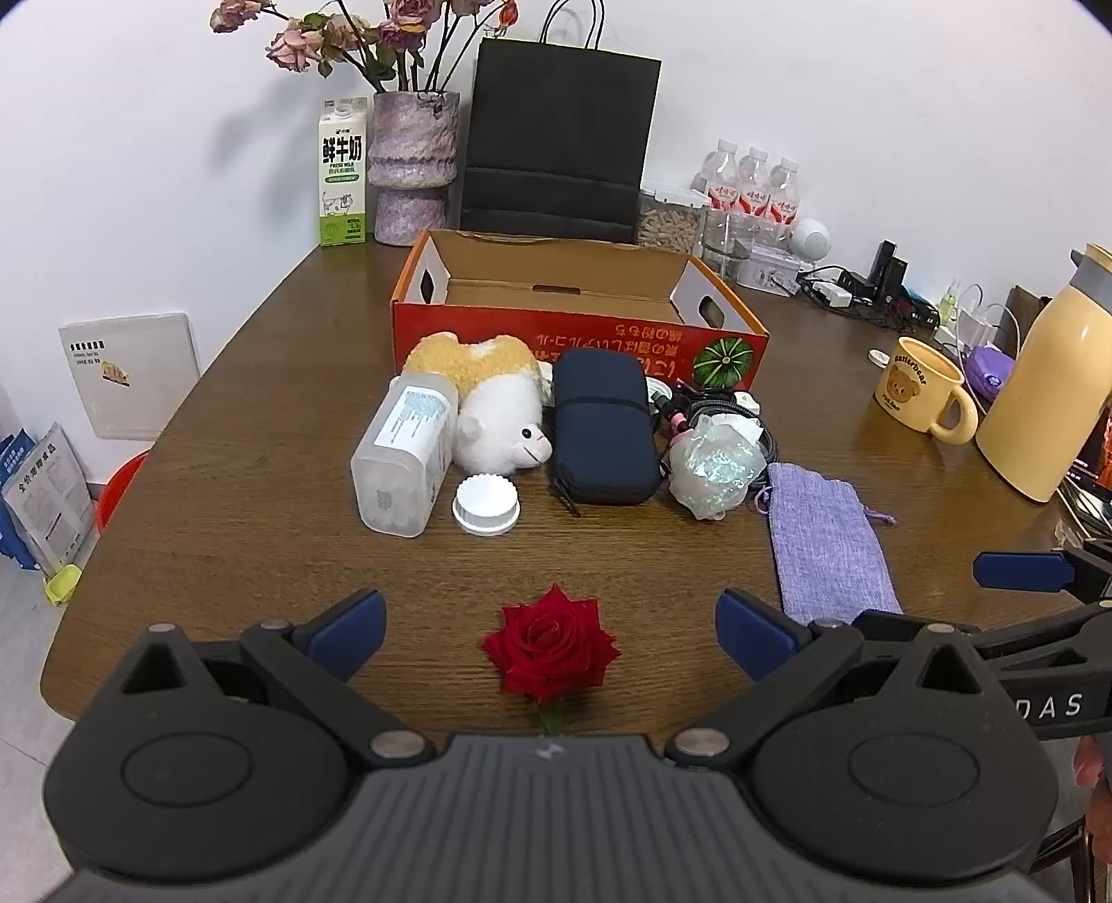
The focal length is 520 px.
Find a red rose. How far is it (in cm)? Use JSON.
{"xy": [550, 650], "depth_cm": 22.1}
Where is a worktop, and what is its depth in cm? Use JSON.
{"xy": [244, 487], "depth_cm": 31.1}
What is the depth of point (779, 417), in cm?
46.2
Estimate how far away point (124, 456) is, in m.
1.024
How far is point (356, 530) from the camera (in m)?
0.300
